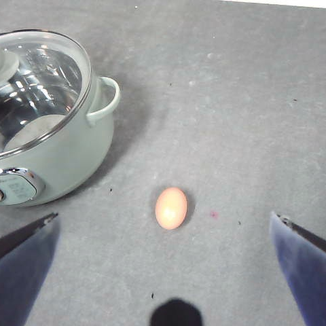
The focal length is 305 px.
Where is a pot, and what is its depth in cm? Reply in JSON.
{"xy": [66, 156], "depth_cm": 39.0}
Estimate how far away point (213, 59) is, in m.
0.600
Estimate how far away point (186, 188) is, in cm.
45.6
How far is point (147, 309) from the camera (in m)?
0.372
